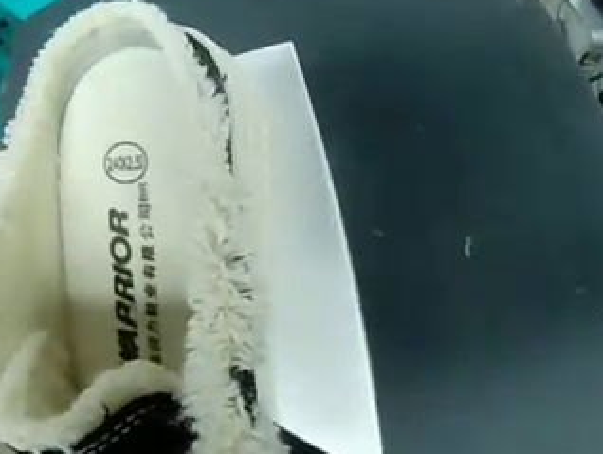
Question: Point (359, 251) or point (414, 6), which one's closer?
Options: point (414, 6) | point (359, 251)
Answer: point (359, 251)

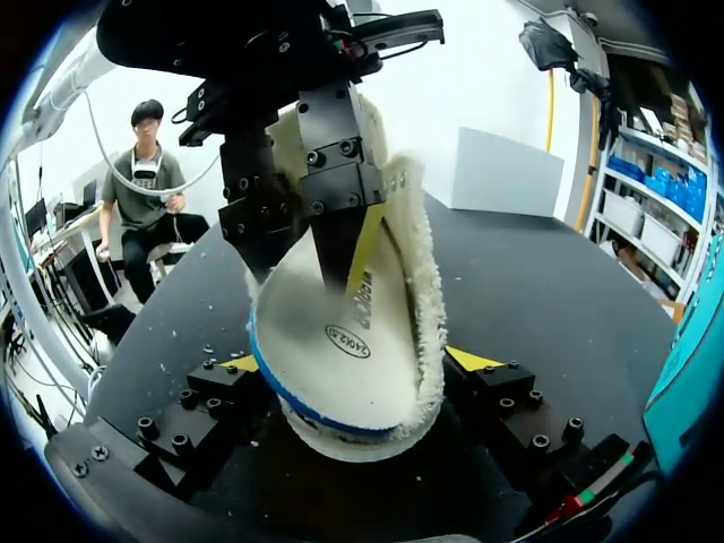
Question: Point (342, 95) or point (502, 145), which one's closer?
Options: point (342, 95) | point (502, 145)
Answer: point (342, 95)

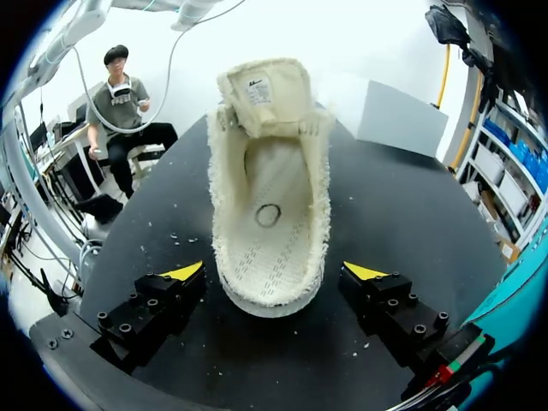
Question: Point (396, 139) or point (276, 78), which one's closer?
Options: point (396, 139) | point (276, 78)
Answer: point (276, 78)

